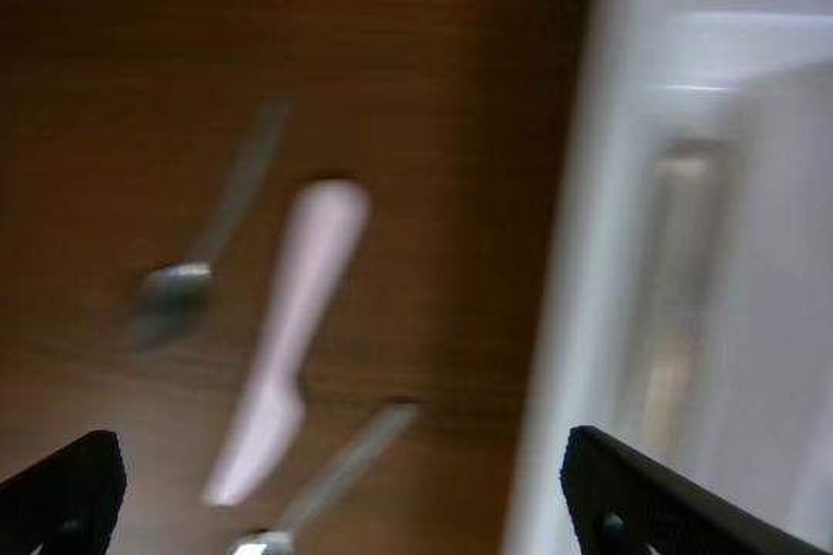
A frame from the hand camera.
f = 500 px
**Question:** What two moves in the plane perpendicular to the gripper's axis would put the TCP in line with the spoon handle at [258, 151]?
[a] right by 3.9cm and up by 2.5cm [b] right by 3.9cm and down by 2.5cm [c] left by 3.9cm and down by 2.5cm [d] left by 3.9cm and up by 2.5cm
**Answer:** d

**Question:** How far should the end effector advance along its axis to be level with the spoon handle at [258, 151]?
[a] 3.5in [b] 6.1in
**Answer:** b

